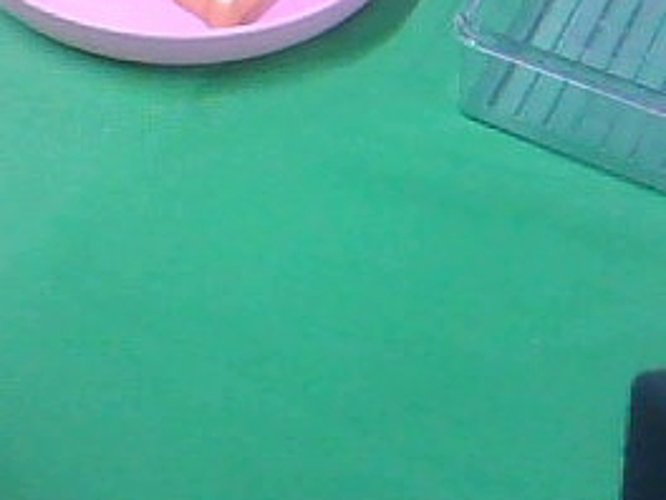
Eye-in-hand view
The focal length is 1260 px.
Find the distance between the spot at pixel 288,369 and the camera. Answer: 403 mm
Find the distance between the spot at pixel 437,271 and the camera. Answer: 428 mm
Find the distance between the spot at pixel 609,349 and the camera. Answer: 415 mm
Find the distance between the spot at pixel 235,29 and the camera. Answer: 456 mm
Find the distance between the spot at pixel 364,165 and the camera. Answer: 453 mm
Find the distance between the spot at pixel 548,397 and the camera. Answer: 403 mm
